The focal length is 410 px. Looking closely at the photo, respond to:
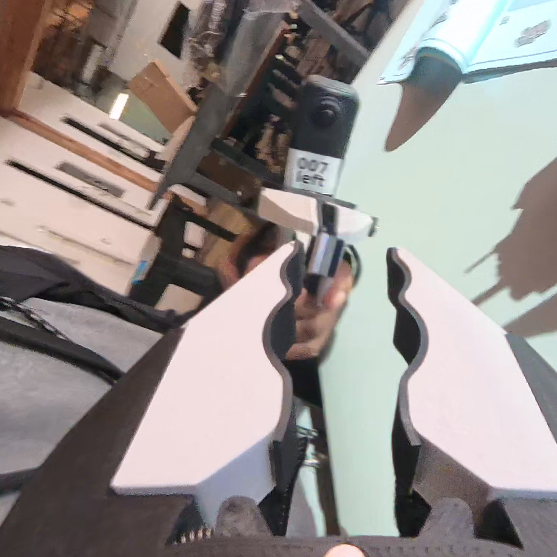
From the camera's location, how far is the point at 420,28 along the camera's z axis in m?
0.422

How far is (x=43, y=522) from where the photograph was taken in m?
0.064

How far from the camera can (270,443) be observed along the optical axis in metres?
0.070

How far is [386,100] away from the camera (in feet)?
1.402

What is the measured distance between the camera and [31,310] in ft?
1.042

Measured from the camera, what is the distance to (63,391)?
0.273 meters
